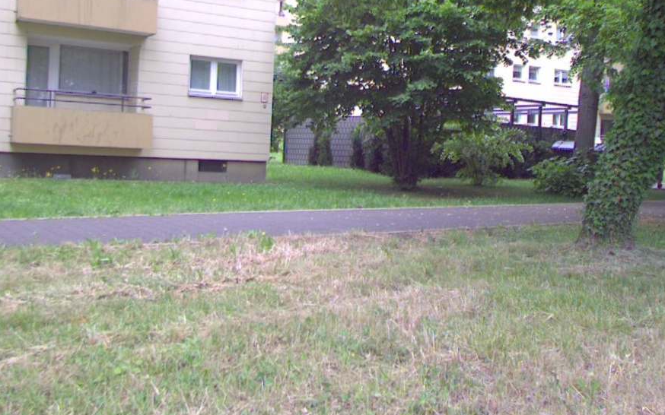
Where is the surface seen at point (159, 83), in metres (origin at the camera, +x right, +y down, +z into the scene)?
(-4.27, -2.95, 18.37)

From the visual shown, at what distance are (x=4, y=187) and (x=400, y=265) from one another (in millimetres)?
9892

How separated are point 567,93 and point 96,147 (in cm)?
3615

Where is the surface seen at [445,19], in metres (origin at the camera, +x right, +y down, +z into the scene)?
(2.48, -3.99, 16.41)

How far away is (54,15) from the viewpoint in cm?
1629

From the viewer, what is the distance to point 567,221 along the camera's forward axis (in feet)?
39.4

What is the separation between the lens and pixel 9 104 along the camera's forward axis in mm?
16691

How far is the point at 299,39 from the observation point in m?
18.5

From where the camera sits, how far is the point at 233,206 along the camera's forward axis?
12177mm

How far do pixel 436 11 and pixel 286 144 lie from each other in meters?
14.9

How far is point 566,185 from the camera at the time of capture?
19568mm

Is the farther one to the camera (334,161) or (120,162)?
(334,161)

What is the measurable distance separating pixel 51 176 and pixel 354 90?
7380 millimetres

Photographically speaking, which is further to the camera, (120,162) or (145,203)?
(120,162)

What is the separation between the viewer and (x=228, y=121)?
63.5 feet

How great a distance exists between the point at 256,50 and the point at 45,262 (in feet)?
44.8

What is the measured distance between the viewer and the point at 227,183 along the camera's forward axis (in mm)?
17206

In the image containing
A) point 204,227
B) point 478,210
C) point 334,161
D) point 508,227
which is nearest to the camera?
point 204,227

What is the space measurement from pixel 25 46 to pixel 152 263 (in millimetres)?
11990

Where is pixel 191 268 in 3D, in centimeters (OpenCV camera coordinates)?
(-127, 52, 679)

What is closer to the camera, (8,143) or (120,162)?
(8,143)

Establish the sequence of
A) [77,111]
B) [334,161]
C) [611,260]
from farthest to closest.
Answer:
[334,161]
[77,111]
[611,260]

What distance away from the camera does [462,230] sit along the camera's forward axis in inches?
412
